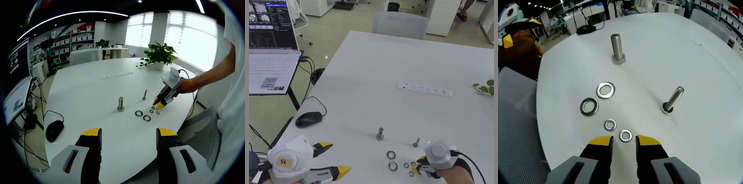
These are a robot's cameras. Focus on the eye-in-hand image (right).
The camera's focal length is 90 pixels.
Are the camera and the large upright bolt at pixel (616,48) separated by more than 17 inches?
no
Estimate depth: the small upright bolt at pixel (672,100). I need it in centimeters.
around 10.8 centimeters
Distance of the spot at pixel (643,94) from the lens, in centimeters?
around 16.1 centimeters
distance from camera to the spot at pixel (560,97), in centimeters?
around 18.3 centimeters
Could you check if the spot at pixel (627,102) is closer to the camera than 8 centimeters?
no
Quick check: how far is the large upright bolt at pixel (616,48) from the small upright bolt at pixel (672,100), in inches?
around 5.6 inches
